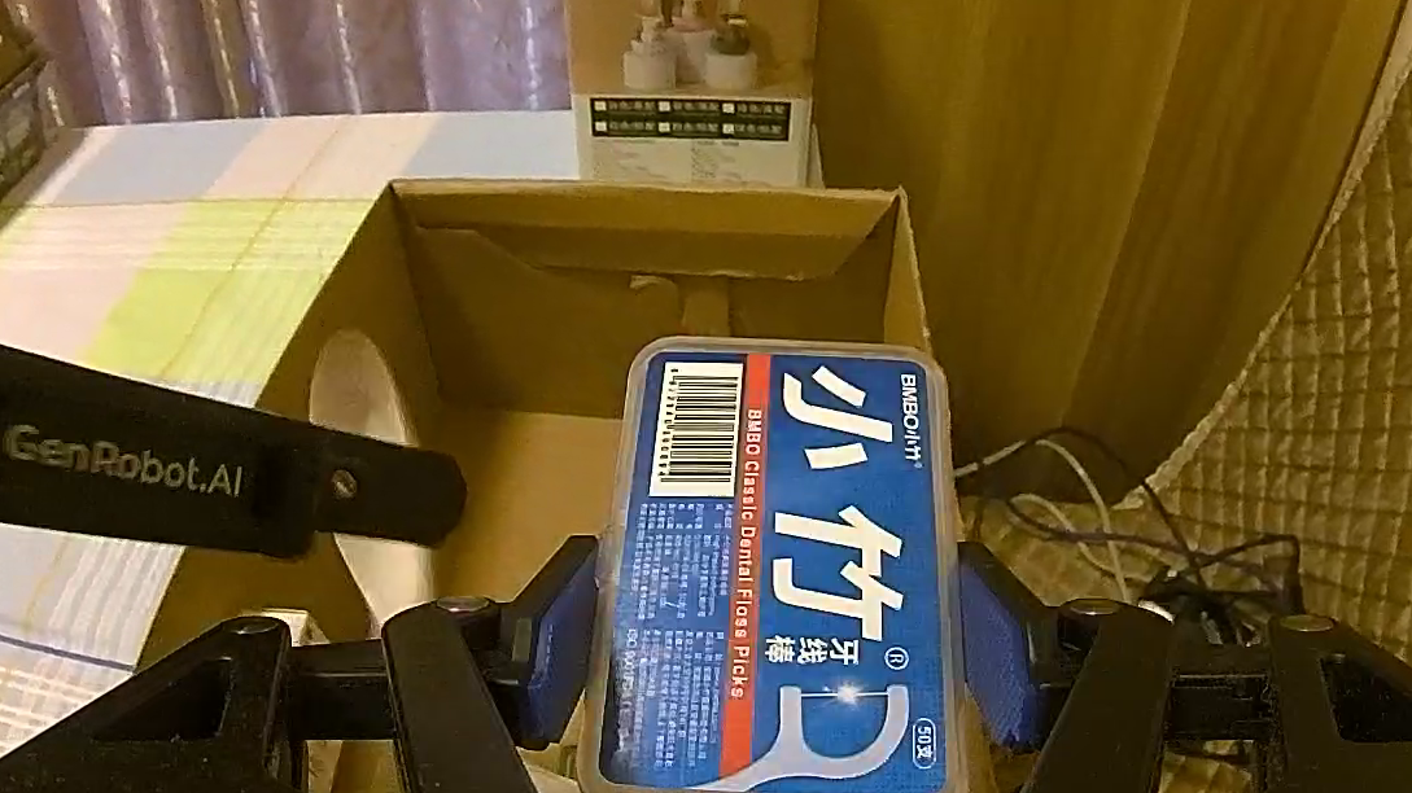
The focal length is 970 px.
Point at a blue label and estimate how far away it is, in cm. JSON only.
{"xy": [777, 655], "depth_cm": 11.2}
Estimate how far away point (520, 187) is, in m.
0.38
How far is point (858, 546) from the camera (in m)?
0.12
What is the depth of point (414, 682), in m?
0.08
